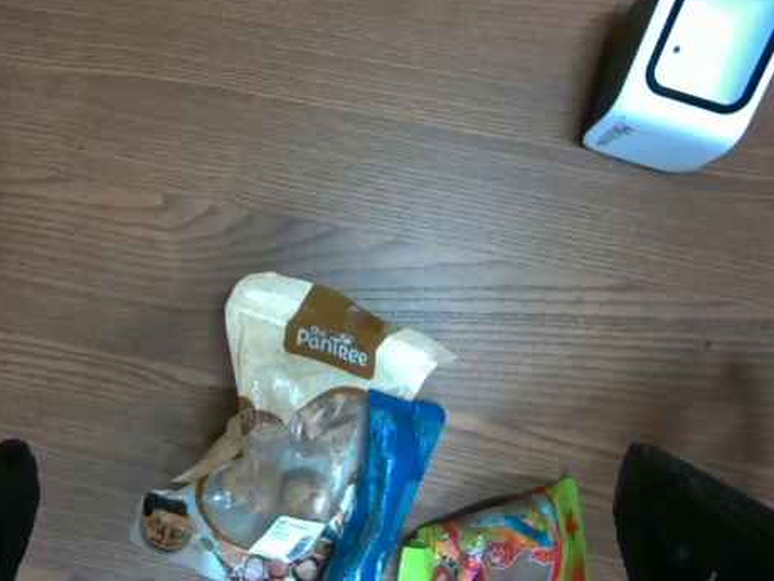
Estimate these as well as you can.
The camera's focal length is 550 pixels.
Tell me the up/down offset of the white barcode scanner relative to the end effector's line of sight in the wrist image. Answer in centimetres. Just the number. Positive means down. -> -5.6
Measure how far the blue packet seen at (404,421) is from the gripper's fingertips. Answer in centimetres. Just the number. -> 29.7
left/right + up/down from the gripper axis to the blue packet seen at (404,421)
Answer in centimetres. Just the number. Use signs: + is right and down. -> (6.0, 18.2)
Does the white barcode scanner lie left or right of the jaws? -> right
